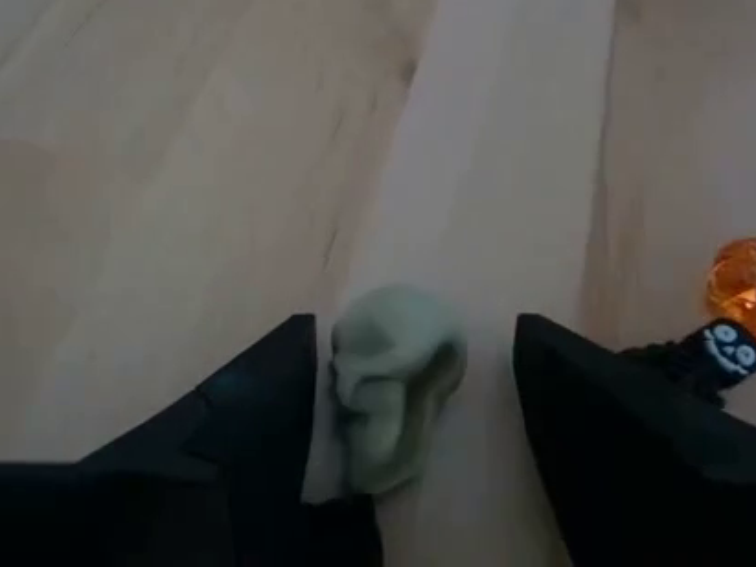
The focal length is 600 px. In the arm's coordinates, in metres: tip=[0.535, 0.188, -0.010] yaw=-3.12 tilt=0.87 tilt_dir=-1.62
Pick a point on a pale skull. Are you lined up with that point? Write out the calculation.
Pale skull: at (394, 385)
Where the gripper would land, going straight down: (410, 341)
Offset right in the picture ≈ -0.004 m
Offset up in the picture ≈ -0.010 m
Picture right, in the arm's axes = (cos(yaw), sin(yaw)) = (cos(-3.12), sin(-3.12)) = (-1.000, -0.022)
Picture up, in the arm's axes = (-sin(yaw), cos(yaw)) = (0.022, -1.000)
Move = offset right × picture right + offset up × picture up = -0.004 × (-1.000, -0.022) + (-0.010) × (0.022, -1.000) = (0.004, 0.010) m
New position = tip + move = (0.535, 0.188) + (0.004, 0.010) = (0.539, 0.198) m
Distance to move = √(0.004² + 0.010²) = 0.011 m
Lined up (within 0.02 m)? 0.011 < 0.02, so yes
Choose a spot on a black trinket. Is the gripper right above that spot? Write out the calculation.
Black trinket: at (718, 356)
Where the gripper would land, going straight down: (410, 341)
Offset right in the picture ≈ 0.049 m
Offset up in the picture ≈ -0.006 m
Picture right, in the arm's axes = (cos(yaw), sin(yaw)) = (cos(-3.12), sin(-3.12)) = (-1.000, -0.022)
Picture up, in the arm's axes = (-sin(yaw), cos(yaw)) = (0.022, -1.000)
Move = offset right × picture right + offset up × picture up = 0.049 × (-1.000, -0.022) + (-0.006) × (0.022, -1.000) = (-0.049, 0.005) m
New position = tip + move = (0.535, 0.188) + (-0.049, 0.005) = (0.486, 0.193) m
Distance to move = √((-0.049)² + 0.005²) = 0.049 m
Lined up (within 0.02 m)? 0.049 ≥ 0.02, so no
